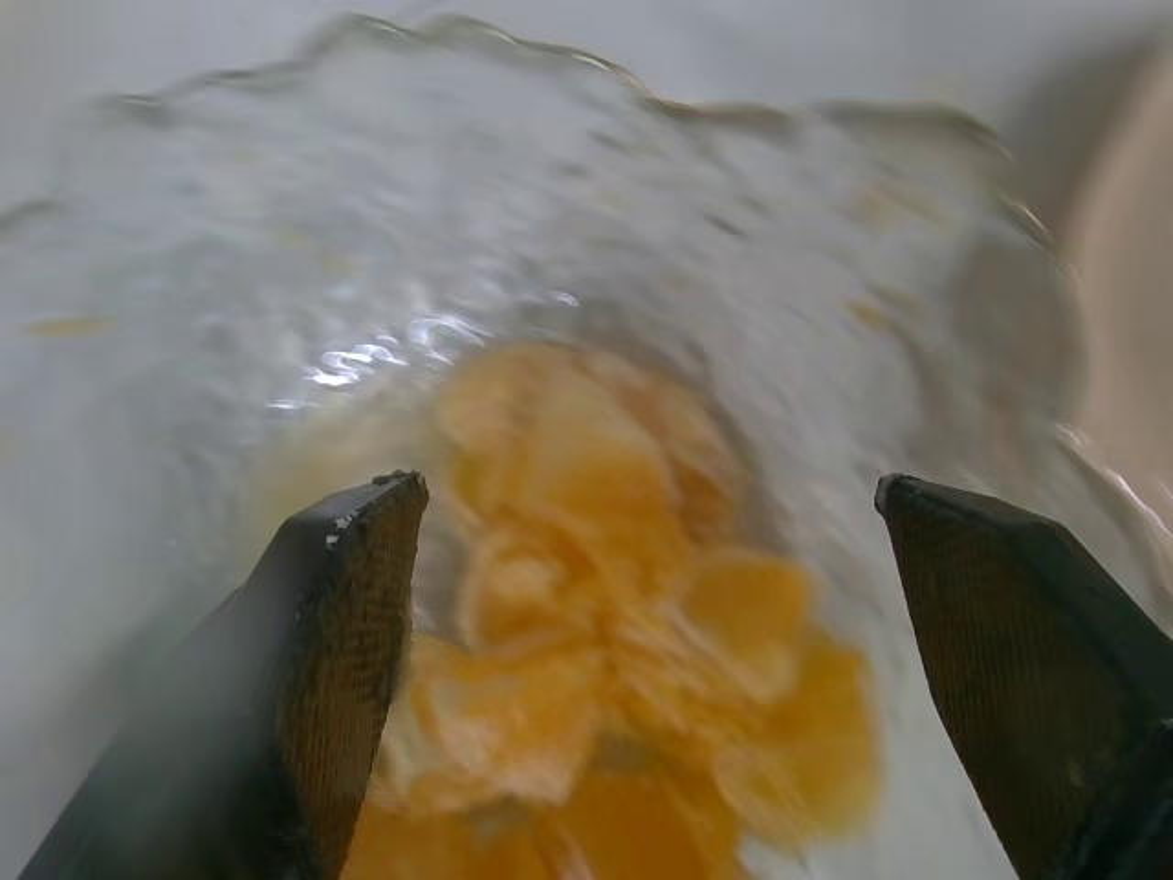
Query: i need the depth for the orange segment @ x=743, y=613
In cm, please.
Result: 12.8
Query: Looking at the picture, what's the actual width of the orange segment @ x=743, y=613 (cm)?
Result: 2.2
